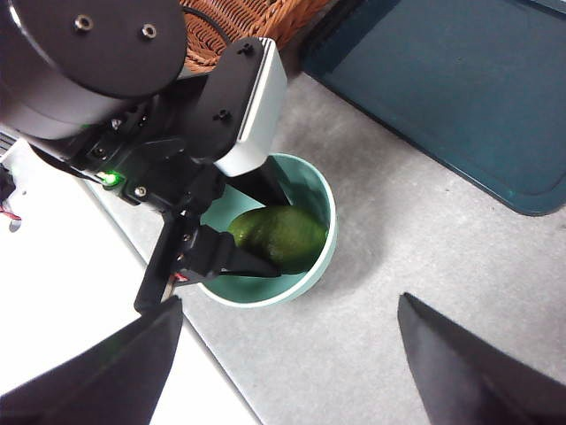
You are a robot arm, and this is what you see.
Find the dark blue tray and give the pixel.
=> (460, 88)
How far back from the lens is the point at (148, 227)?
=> 15.7 inches
